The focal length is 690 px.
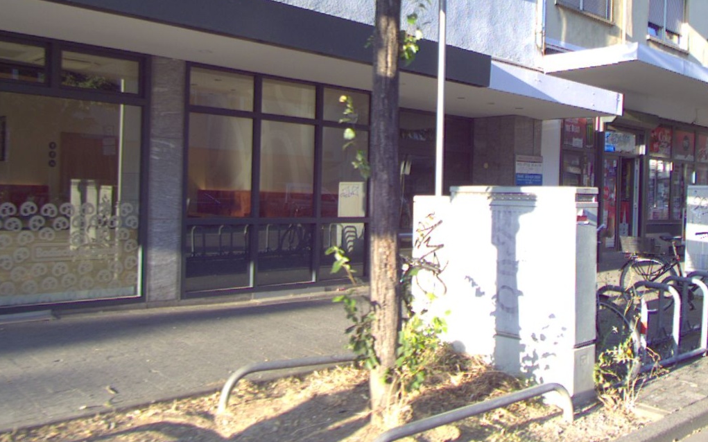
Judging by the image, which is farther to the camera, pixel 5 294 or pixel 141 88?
pixel 141 88

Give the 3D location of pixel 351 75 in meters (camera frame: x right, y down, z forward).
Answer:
(-0.03, -1.85, 8.98)

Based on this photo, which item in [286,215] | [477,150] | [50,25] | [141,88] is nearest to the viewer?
[50,25]

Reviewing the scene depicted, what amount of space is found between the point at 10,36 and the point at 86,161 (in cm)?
551

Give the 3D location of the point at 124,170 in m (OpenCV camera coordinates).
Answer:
(-2.75, -0.59, 8.16)

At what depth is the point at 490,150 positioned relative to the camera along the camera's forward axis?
12860mm

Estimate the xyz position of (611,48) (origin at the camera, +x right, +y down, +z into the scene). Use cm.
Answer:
(449, -290, 1201)

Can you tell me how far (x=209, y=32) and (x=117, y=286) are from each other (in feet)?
9.47

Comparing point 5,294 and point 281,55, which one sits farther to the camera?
point 281,55

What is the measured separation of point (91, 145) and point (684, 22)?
1432 centimetres

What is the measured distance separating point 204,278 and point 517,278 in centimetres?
433

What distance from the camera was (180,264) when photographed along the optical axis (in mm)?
8022

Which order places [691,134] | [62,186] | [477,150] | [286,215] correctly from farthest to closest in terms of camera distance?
1. [691,134]
2. [477,150]
3. [62,186]
4. [286,215]

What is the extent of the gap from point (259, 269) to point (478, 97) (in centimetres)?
453

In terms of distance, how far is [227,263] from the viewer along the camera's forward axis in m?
8.52

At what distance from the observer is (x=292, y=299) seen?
858 centimetres

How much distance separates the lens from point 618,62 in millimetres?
12507

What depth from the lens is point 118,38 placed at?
6.93 metres

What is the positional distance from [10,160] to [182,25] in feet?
20.7

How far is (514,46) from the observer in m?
12.3

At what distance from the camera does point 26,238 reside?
6.90 metres

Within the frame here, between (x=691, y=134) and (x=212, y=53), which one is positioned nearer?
(x=212, y=53)

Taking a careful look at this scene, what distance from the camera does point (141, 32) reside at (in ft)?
21.7
